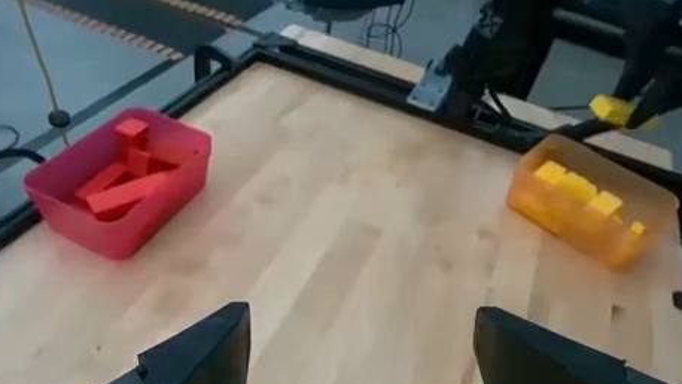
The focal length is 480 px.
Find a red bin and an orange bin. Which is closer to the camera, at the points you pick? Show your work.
Red bin: pixel (115, 237), depth ≈ 49.1 cm
Orange bin: pixel (585, 198), depth ≈ 60.4 cm
Compare the depths: 49.1 < 60.4
Answer: red bin
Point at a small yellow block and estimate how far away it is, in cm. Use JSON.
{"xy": [553, 173], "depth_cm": 64.5}
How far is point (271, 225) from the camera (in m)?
0.588
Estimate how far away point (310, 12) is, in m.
2.197
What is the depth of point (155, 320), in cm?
47.7
